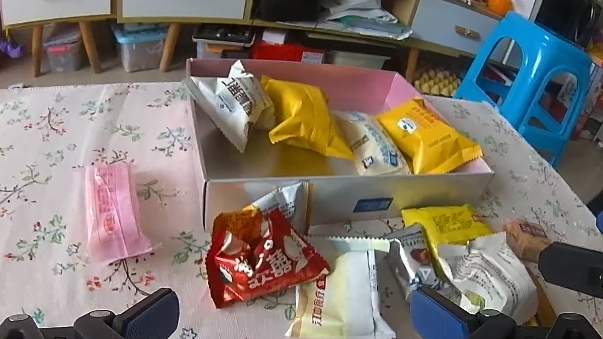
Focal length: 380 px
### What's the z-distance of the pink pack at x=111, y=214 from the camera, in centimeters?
21.9

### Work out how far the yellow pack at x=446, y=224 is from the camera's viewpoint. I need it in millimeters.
274

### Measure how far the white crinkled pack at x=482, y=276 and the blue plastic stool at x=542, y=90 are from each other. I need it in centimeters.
100.4

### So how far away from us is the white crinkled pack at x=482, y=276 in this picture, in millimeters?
220

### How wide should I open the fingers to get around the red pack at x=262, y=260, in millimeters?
59

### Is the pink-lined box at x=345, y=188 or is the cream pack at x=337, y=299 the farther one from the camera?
pink-lined box

